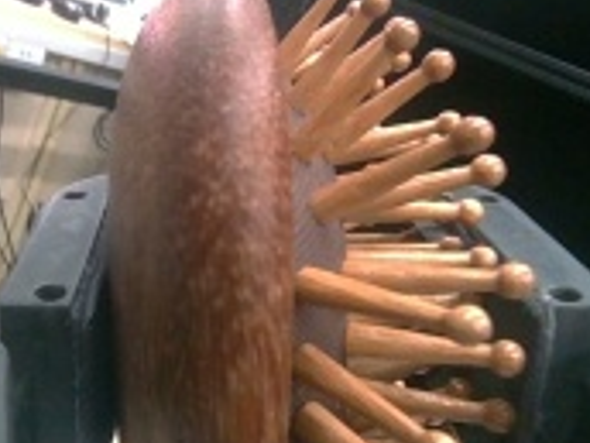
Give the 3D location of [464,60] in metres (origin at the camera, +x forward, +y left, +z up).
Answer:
(1.350, -0.293, 0.285)

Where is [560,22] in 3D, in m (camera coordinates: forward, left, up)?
(1.262, -0.426, 0.325)

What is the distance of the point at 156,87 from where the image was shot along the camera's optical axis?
7.8cm

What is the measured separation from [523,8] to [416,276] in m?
1.318

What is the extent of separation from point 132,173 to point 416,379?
0.045 meters

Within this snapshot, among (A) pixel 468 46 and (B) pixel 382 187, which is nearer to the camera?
(B) pixel 382 187

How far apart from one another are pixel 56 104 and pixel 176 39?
5.070 ft

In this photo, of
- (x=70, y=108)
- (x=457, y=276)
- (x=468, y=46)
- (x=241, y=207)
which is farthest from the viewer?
(x=70, y=108)

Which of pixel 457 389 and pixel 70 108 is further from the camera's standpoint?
pixel 70 108

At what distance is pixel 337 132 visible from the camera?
11.4 cm

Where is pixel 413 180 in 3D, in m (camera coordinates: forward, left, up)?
(0.101, -0.015, 0.005)

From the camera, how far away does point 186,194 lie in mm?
72

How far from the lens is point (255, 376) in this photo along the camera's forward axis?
71 millimetres

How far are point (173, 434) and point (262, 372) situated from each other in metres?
0.011

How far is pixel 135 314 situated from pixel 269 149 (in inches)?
0.86

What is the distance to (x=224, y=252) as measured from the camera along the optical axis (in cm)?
7.1

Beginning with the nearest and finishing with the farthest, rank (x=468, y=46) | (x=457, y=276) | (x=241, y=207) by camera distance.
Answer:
(x=241, y=207) < (x=457, y=276) < (x=468, y=46)

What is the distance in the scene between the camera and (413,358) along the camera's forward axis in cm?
9.1

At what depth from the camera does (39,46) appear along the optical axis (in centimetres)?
131.3

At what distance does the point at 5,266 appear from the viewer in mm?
1635

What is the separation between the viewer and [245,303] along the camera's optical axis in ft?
0.233

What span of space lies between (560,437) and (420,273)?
0.077 ft

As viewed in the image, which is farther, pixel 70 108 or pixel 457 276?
pixel 70 108
